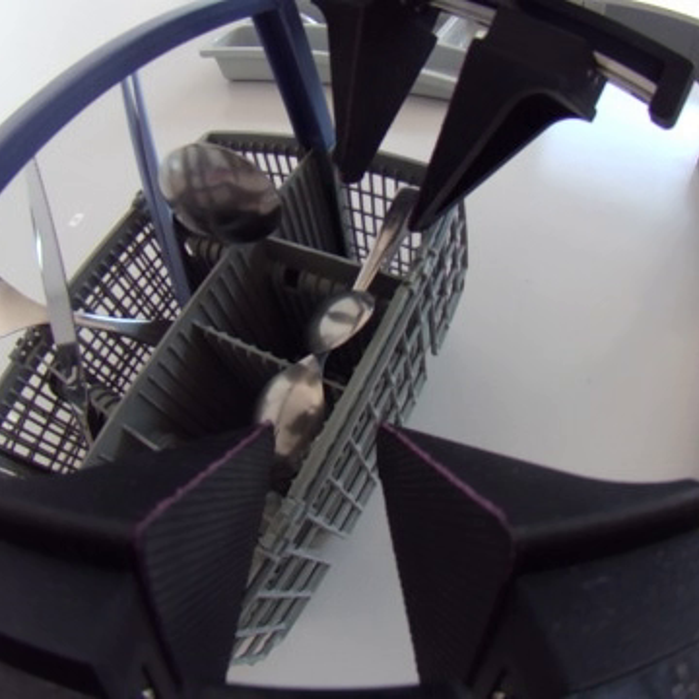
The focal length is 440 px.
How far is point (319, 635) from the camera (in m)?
0.188
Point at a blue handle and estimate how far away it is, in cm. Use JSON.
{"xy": [197, 20], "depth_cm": 10.8}
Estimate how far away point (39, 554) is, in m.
0.036
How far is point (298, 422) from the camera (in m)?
0.147
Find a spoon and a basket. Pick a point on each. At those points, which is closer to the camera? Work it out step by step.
Spoon: at (222, 197), depth ≈ 13.7 cm
Basket: at (189, 385), depth ≈ 17.8 cm
Compare the depths: 13.7 < 17.8
Answer: spoon
